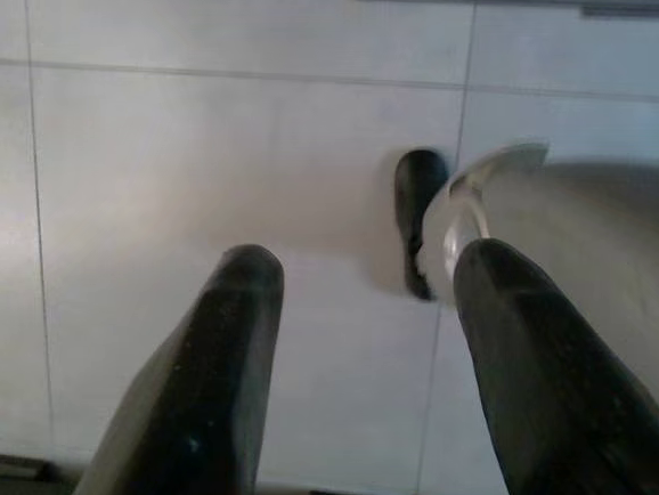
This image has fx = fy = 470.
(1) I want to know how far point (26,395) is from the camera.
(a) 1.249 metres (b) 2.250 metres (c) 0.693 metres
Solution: (c)
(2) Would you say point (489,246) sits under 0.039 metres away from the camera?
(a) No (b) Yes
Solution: (a)
